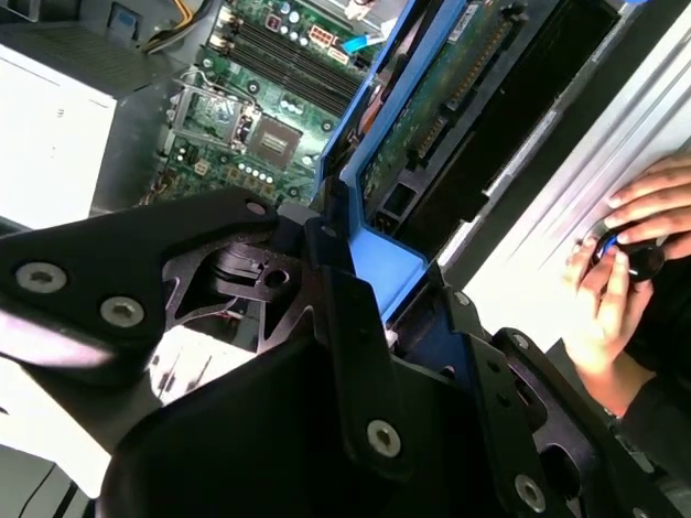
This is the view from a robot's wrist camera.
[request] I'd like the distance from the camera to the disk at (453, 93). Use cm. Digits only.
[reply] 12.1
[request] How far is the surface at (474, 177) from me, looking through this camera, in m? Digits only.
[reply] 0.128
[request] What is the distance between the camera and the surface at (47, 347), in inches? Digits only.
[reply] 2.5
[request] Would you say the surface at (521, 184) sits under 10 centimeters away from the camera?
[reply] nope
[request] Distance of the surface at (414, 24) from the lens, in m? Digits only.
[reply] 0.185
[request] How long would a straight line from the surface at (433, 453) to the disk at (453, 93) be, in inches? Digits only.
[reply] 3.7
